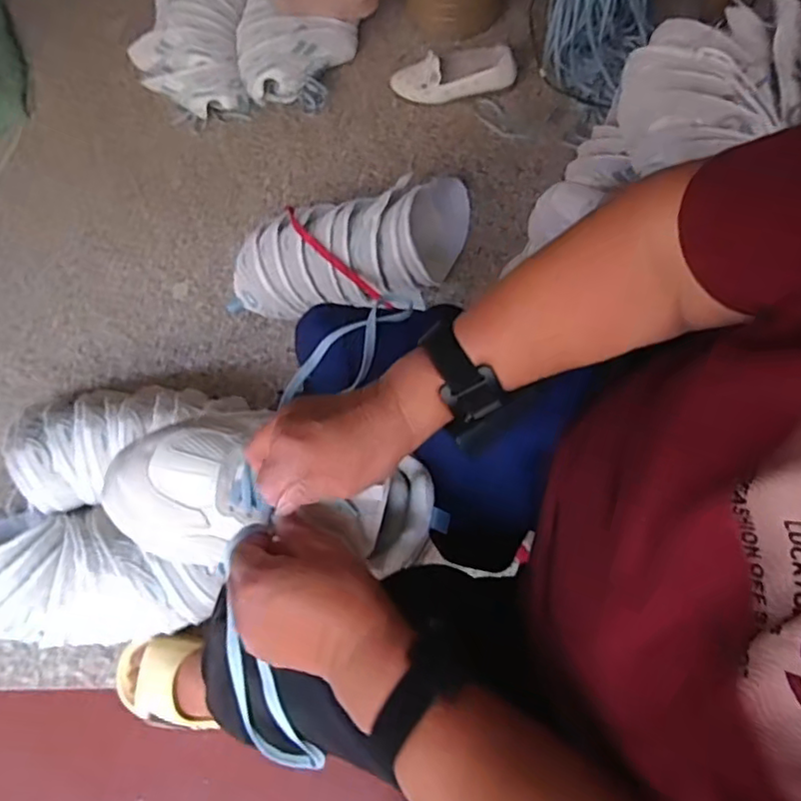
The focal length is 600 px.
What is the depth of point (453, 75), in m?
1.18
